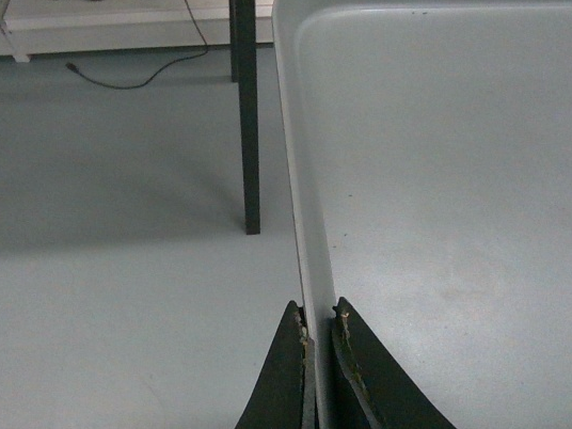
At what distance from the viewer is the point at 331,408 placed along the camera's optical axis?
0.281ft

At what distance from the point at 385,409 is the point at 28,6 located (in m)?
1.575

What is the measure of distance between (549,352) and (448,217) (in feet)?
0.141

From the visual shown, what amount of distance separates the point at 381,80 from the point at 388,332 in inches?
3.51

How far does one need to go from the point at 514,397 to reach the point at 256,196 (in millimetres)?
911

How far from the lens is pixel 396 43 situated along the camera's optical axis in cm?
16.1

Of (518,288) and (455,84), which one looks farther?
(455,84)

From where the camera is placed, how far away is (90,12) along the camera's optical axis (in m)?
1.266

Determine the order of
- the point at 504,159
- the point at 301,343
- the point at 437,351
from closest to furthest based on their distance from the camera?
1. the point at 301,343
2. the point at 437,351
3. the point at 504,159

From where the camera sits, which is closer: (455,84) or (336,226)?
(336,226)

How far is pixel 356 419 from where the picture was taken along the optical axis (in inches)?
3.04

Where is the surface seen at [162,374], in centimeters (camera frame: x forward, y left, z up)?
(88.3, 25.6, -33.1)

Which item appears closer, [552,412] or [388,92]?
[552,412]

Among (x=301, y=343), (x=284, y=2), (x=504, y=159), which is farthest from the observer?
(x=284, y=2)

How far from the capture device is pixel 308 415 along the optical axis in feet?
0.229

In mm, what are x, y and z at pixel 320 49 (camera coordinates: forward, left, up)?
(158, -12, 60)

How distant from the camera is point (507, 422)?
0.324ft

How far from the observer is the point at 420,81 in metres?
0.151

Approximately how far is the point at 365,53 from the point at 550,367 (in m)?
0.115

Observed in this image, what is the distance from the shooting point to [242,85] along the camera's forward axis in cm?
82.3

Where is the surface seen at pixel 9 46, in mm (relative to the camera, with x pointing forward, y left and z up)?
(1323, 864, 525)

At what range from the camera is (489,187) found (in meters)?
0.125

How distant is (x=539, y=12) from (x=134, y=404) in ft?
3.001
